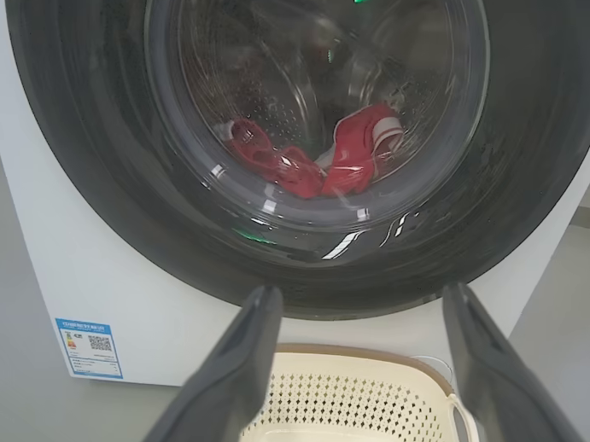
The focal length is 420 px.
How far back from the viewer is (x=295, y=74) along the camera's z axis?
0.487m

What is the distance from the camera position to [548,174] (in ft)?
1.137

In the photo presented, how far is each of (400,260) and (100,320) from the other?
396 millimetres

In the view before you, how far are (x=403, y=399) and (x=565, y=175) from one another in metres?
0.368

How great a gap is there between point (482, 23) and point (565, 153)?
135 mm

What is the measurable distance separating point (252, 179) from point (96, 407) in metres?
0.410

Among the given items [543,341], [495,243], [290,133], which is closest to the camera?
[495,243]

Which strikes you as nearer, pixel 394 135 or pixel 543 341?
pixel 394 135

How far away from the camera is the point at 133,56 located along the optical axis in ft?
1.267

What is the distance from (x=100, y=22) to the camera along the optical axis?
1.185 ft

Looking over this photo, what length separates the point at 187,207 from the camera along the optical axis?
1.419 feet

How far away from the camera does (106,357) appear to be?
23.86 inches

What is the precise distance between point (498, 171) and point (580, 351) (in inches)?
24.93

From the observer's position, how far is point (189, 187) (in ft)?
1.429

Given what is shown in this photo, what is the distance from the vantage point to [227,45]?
1.494ft

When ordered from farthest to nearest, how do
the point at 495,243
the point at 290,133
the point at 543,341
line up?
the point at 543,341
the point at 290,133
the point at 495,243

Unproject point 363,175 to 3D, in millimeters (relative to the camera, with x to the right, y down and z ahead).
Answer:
(82, -54, 489)

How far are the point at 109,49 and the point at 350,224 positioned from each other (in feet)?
0.899

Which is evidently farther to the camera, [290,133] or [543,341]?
[543,341]

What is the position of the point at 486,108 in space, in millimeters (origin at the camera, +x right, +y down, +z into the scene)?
(167, -99, 343)

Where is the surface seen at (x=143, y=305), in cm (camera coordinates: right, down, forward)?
(-18.6, 10.5, 54.3)

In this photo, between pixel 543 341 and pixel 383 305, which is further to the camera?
pixel 543 341

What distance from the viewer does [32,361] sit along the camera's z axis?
68.4cm
